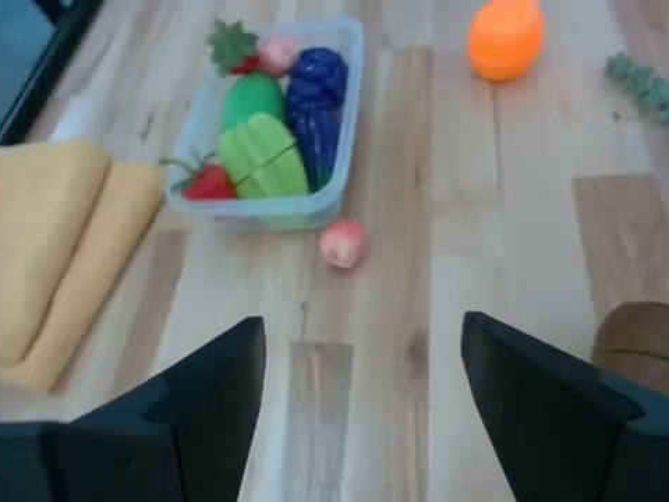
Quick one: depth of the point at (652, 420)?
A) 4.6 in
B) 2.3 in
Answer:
B
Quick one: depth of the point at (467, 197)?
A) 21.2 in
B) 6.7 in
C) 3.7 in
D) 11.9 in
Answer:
D
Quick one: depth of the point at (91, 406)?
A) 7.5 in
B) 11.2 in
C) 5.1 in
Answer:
B
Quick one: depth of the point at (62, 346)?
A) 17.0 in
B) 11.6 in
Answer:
B
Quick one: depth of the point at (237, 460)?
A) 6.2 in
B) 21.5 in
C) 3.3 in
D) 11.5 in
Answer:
C
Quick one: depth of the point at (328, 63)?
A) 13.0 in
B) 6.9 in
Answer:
A
